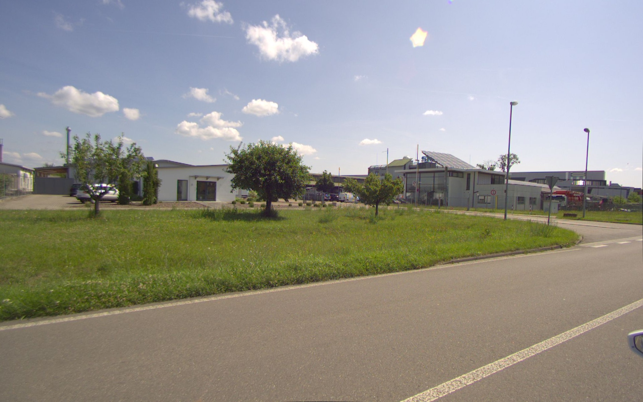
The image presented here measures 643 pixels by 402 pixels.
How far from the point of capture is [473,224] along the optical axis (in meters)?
19.4

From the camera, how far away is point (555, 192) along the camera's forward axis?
57.8 m

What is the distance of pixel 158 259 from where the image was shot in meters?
7.89

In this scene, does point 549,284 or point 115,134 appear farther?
point 115,134

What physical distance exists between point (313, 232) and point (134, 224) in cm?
709

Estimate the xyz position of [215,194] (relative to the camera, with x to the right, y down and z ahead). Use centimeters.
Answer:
(-1320, -105, 4009)

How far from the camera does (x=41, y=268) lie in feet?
22.2

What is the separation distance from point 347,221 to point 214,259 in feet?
33.1

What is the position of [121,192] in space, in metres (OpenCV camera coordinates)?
(-17.81, -0.91, 28.92)

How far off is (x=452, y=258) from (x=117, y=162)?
43.2 feet

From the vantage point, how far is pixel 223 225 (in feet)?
44.3

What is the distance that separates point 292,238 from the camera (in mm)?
13081

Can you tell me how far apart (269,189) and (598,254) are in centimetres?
1330

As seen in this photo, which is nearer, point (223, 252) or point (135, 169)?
point (223, 252)

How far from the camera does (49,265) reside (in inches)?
273

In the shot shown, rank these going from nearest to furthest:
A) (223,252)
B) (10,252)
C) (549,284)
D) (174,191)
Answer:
(549,284) < (10,252) < (223,252) < (174,191)

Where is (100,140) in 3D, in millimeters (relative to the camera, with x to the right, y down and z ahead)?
(-9252, -2524, 13686)

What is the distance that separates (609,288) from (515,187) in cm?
5672

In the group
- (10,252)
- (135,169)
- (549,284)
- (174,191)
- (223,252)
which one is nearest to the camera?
(549,284)

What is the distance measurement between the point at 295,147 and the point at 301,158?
2.35 feet

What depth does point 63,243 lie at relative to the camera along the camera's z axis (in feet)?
26.9

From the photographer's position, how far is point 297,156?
63.3 ft

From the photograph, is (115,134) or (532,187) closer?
(115,134)
